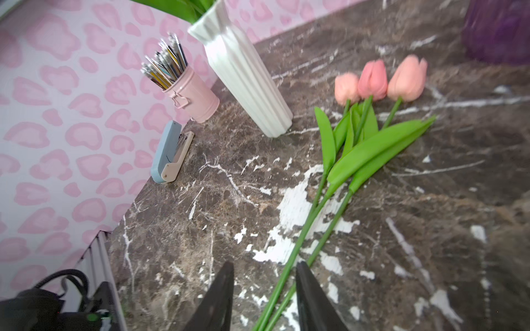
Question: In the gripper's frame, what is the left/right and up/down move toward the white ribbed vase?
Answer: left 36 mm, up 95 mm

Question: Should the hand be moved left or right to match up with the stapler?
Answer: left

Question: depth from camera for the stapler
Answer: roughly 460 mm

Question: What forward advance puts the fingertips level with the white ribbed vase?
Answer: roughly 189 mm

